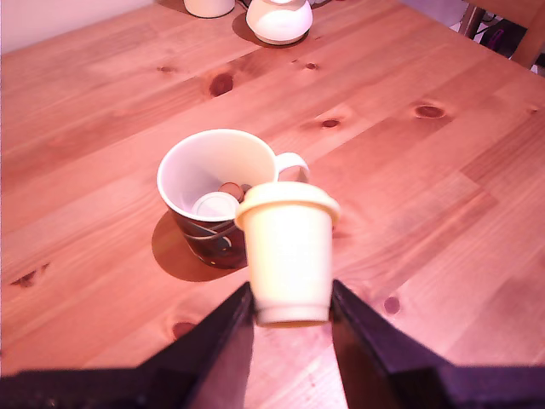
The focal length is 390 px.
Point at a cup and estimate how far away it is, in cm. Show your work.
Pixel: (286, 219)
Opposite edges: (247, 254), (331, 254)
Apparent span = 331 - 247 = 84 px
Physical span ≈ 2.7 cm
Distance = focal length · physical span / apparent span = 390 · 2.7 / 84 = 12.5 cm
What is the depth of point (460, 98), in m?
0.423
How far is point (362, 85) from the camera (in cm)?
43.7
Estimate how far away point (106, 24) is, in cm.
51.7
